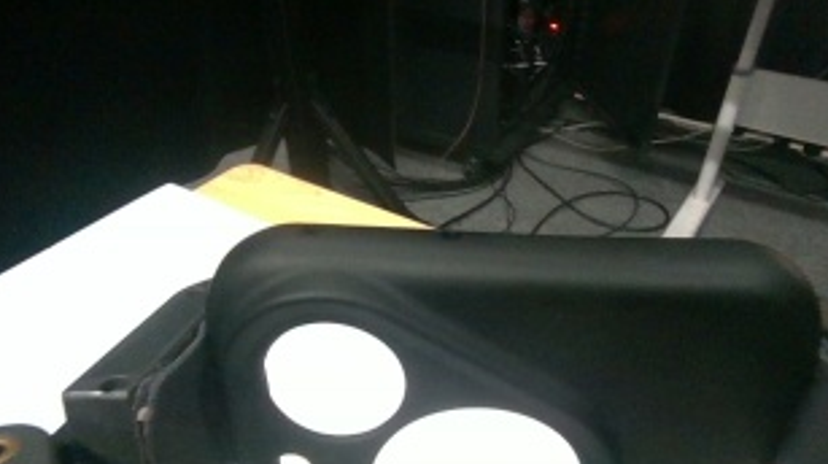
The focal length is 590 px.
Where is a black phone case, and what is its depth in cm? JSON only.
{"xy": [494, 424], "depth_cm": 7.7}
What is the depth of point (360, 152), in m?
1.56
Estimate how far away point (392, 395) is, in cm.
7.6
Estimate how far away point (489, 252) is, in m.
0.07
